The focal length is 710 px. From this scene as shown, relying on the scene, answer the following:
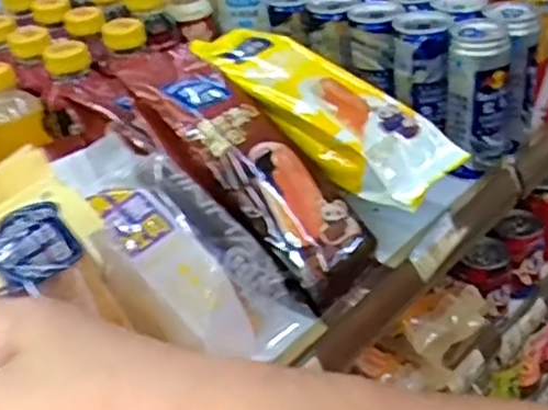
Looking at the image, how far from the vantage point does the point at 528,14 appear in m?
0.592

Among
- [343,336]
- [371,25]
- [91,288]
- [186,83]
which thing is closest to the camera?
[91,288]

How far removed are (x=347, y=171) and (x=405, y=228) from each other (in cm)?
7.4

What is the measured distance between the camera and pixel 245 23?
0.820 m

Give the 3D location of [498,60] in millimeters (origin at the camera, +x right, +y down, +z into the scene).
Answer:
(180, -116, 562)

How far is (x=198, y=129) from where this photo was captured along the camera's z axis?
1.728ft

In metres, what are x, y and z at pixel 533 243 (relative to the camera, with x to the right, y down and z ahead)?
(0.299, 0.045, 0.808)

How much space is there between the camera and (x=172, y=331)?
0.422 metres

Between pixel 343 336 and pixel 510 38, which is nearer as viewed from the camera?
pixel 343 336

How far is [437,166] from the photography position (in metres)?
0.541

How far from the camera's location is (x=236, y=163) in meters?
0.523

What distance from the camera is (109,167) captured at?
1.664ft

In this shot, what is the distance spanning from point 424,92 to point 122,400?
440 mm

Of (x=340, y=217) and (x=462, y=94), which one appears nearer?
(x=340, y=217)

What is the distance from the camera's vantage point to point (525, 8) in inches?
23.38

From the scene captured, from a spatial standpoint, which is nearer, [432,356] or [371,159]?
[371,159]

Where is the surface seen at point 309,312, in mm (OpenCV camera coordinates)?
(25, 76, 498)

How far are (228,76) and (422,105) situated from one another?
0.569 feet

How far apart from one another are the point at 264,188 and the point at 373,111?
113mm

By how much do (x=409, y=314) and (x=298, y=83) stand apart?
0.856 ft

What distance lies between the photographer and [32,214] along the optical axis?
1.311 feet

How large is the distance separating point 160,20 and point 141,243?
414 mm

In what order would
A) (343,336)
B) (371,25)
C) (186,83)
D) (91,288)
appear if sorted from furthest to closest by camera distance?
1. (371,25)
2. (186,83)
3. (343,336)
4. (91,288)
